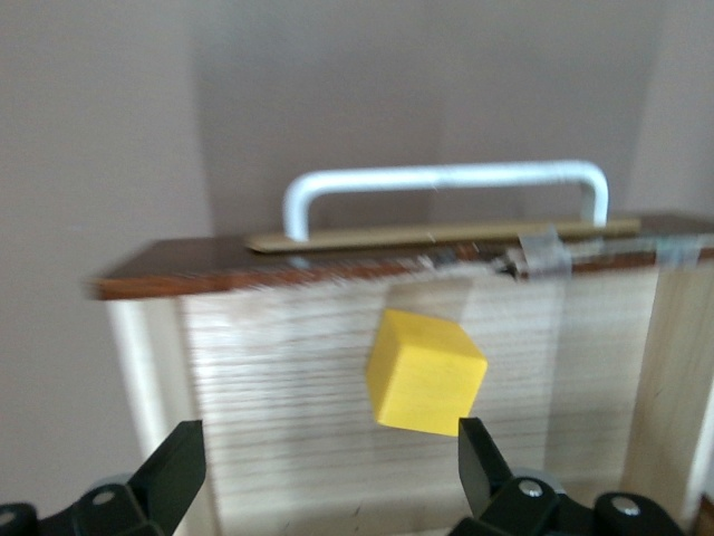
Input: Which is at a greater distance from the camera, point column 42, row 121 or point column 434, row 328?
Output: Point column 42, row 121
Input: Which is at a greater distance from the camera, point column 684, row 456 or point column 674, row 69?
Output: Point column 674, row 69
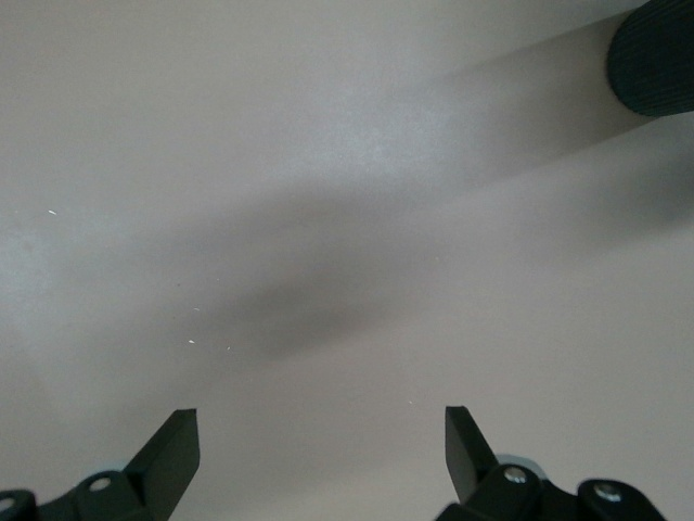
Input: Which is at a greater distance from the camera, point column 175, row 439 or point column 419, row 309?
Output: Point column 419, row 309
